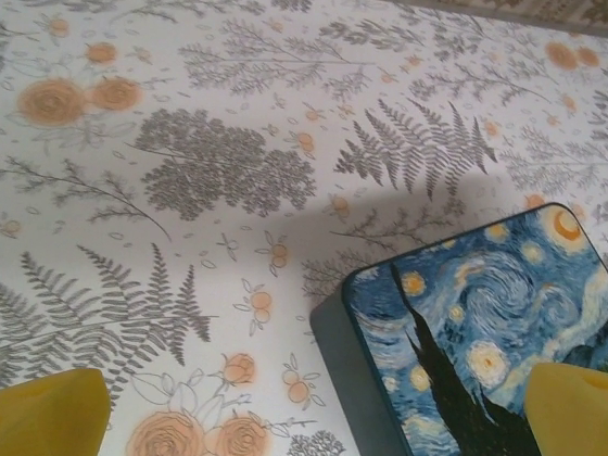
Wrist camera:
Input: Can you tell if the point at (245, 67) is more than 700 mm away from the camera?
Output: No
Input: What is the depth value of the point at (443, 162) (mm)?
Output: About 359 mm
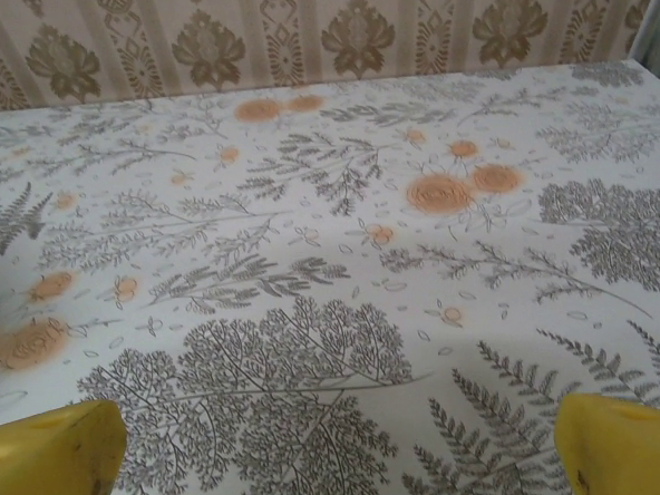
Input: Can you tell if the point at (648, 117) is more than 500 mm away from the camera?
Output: No
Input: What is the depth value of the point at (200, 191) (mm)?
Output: About 298 mm
